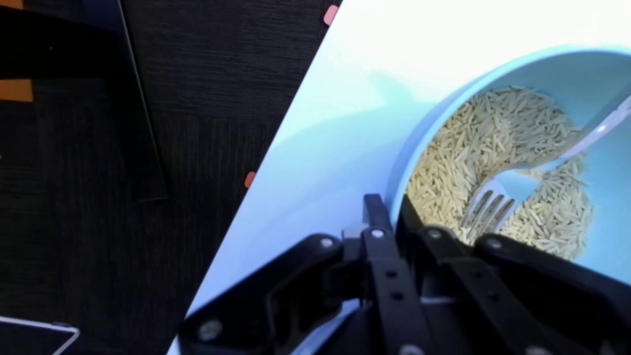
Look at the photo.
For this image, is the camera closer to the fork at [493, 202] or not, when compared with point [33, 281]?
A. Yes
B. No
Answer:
A. Yes
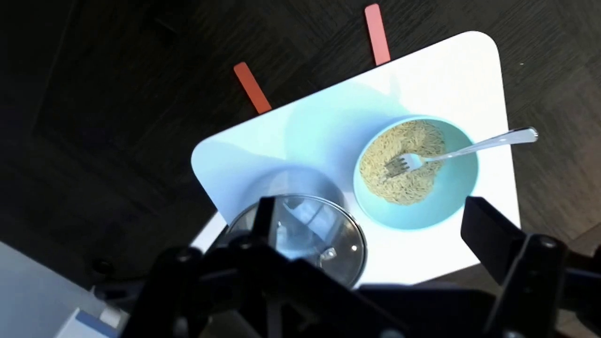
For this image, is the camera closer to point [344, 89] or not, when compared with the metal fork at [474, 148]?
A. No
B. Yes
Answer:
A. No
